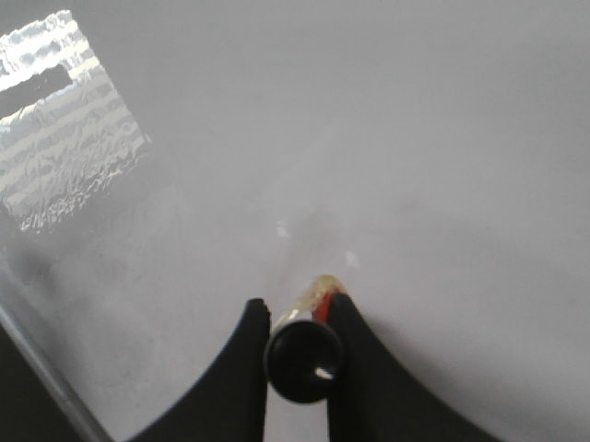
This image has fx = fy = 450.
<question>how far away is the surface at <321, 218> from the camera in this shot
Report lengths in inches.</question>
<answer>8.1 inches</answer>
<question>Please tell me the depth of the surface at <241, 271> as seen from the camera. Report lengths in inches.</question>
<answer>9.1 inches</answer>
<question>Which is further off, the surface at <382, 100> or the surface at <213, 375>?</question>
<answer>the surface at <382, 100></answer>
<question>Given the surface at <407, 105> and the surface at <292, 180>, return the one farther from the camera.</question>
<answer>the surface at <292, 180></answer>
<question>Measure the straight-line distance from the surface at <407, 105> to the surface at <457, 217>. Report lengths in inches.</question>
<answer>2.0 inches</answer>
